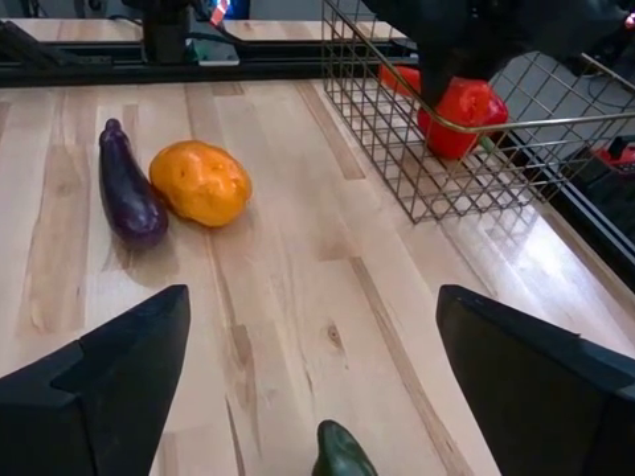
To line up with the pumpkin, the gripper must shift left.
The forward distance from the fingertips along the approach axis to the pumpkin is 23.5 centimetres.
